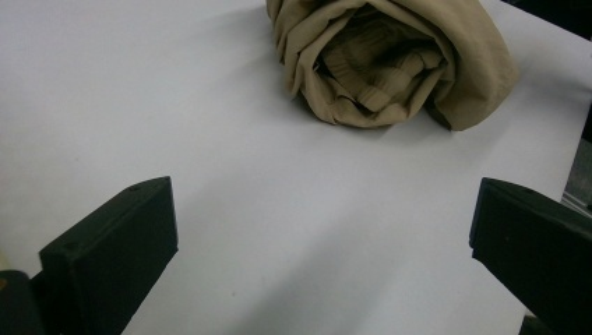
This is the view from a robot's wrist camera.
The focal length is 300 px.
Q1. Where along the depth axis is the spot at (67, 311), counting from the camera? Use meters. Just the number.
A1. 0.056

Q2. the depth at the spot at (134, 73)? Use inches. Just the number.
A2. 9.5

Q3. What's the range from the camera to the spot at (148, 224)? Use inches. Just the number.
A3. 3.0

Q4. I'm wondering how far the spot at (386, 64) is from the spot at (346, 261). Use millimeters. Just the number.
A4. 140

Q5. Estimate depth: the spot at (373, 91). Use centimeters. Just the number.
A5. 21.9

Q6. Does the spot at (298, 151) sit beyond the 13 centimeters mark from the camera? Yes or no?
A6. yes

